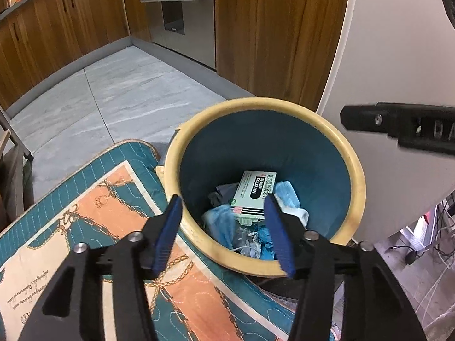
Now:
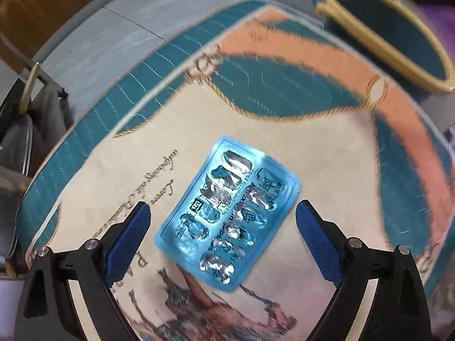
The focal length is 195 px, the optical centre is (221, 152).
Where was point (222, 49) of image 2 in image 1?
[77, 209]
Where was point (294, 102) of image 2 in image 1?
hidden
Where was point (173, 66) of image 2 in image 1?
[54, 214]
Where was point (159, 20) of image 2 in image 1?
[113, 106]
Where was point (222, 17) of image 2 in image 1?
[90, 172]
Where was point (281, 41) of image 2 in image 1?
[112, 211]
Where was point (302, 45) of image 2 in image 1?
[125, 217]
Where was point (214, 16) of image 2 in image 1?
[87, 168]
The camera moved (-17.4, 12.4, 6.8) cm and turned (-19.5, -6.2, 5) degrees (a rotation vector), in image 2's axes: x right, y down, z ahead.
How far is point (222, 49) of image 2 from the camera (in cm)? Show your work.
In image 1: (77, 209)
Lens distortion: too large to triangulate
Estimated depth ≈ 18.0 cm
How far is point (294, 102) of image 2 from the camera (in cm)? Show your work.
In image 1: hidden, so can't triangulate
Estimated depth ≈ 15.1 cm
